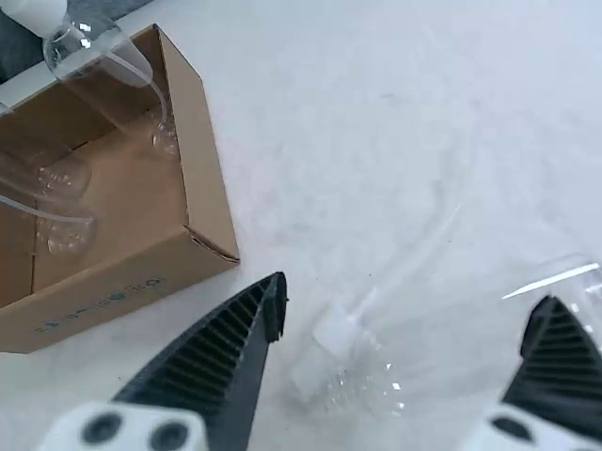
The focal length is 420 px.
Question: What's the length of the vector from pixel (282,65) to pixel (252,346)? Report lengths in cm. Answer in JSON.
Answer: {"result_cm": 23.2}

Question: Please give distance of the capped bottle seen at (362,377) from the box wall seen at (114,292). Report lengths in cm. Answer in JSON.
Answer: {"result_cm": 13.5}

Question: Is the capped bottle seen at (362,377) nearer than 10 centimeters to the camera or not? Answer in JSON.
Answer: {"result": false}

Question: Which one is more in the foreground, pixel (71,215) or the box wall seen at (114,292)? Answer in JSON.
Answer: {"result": "box wall seen at (114,292)"}

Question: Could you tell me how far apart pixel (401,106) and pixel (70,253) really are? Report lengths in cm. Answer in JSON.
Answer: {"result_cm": 23.1}

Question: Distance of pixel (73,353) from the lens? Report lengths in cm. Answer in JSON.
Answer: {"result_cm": 25.2}

